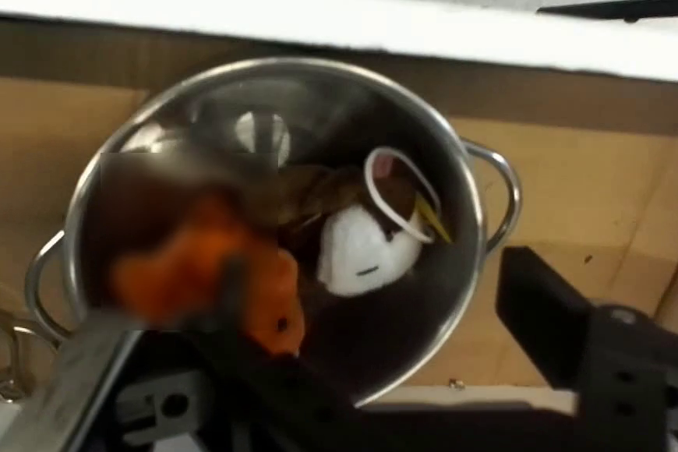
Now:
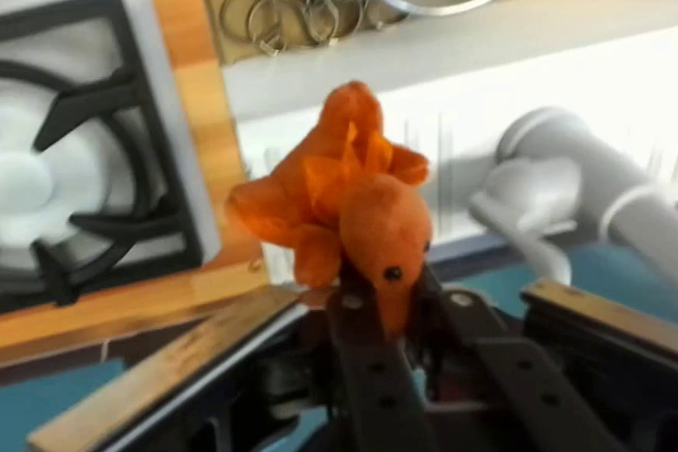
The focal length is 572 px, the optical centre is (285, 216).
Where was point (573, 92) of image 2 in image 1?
out of view
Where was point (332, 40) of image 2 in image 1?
hidden
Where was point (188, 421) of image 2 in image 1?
on the gripper
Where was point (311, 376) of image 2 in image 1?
moved
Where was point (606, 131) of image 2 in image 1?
out of view
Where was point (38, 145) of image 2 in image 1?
out of view
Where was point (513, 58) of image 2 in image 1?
out of view
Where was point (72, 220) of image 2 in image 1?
out of view
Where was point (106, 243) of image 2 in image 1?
out of view
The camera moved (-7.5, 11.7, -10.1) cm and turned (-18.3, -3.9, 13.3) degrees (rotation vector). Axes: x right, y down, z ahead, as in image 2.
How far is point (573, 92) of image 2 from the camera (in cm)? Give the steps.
In image 1: out of view, so can't triangulate
Depth by eye: about 28.9 cm
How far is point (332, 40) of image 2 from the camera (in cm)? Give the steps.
In image 1: hidden, so can't triangulate
Depth by eye: about 33.8 cm
